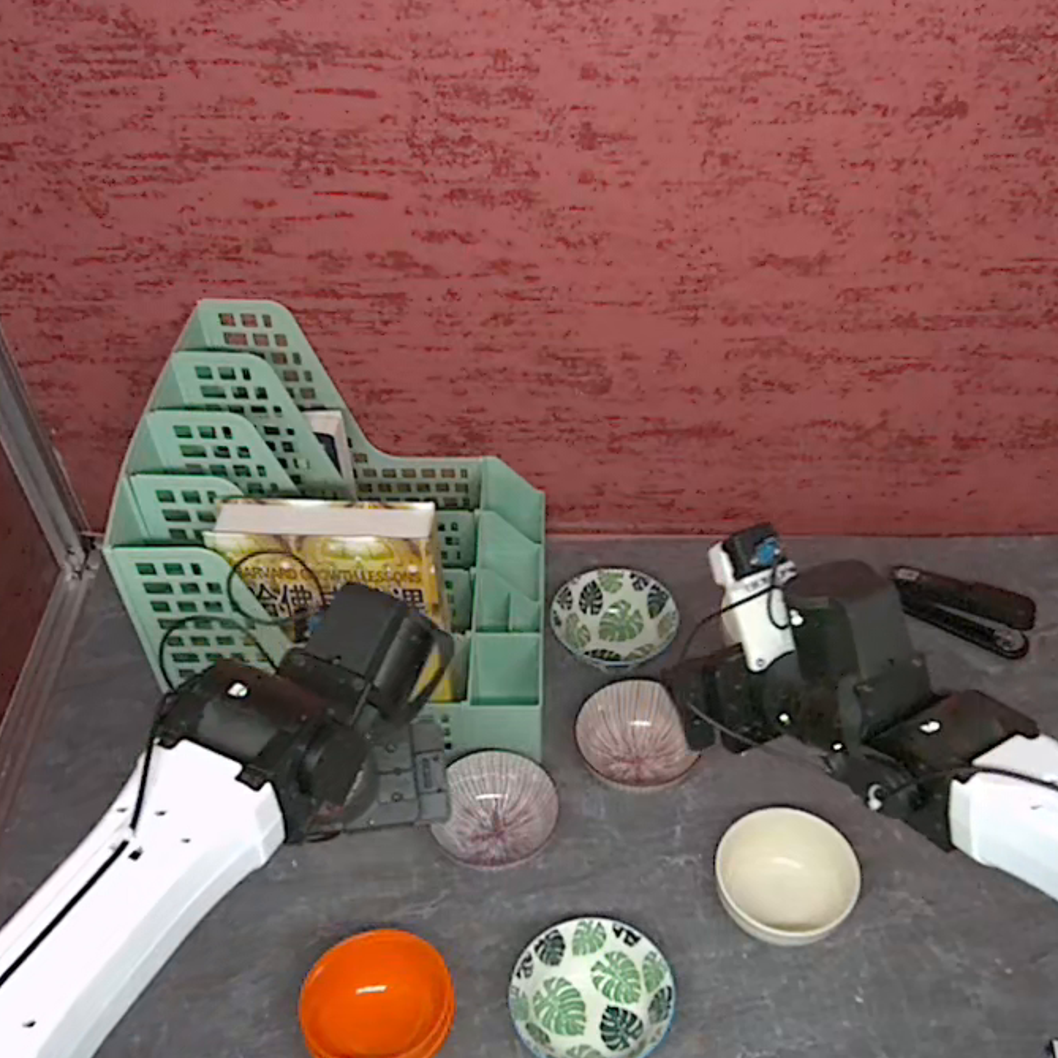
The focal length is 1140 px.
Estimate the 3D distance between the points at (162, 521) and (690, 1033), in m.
0.587
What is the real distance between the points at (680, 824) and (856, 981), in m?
0.197
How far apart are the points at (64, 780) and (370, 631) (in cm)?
56.9
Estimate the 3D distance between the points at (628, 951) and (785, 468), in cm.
55.5
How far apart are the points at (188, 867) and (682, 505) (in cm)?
84.9
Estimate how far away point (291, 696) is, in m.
0.551
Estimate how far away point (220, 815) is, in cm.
50.4
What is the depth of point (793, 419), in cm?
115.7
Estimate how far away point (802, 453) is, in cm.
118.8
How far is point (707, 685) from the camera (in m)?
0.767
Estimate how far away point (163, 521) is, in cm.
92.6
